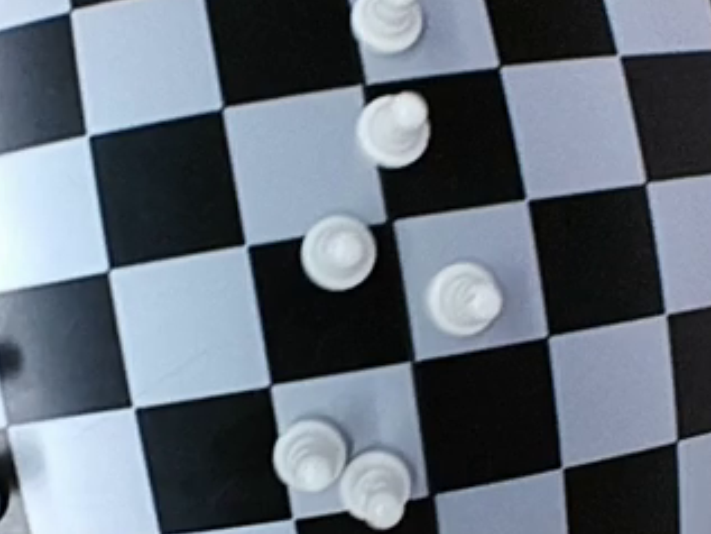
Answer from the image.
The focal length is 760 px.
- how far the spot at pixel (687, 283) from the spot at pixel (346, 476)
(in inches) Roughly is fine.
= 4
- The spot at pixel (685, 521) from the spot at pixel (629, 265), distance, in inches? Roughly is fine.
= 3
- How far away from the viewer does the spot at pixel (434, 160) sit, in inches? Roughly is fine.
= 7
- Give me the depth of the spot at pixel (687, 283). (in inches) Roughly is fine.
= 7
- Is the spot at pixel (270, 490) less than 4 inches out from the lens? (Y/N)
= N
